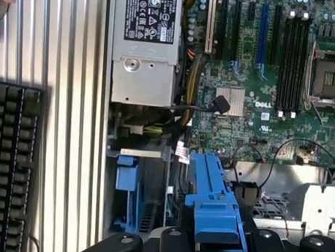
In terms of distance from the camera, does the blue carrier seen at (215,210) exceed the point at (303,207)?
No
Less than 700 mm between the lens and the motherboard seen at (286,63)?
Yes
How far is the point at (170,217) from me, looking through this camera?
That's 388 mm.
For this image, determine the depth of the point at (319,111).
Its depth is about 446 mm.
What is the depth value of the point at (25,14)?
Approximately 467 mm.
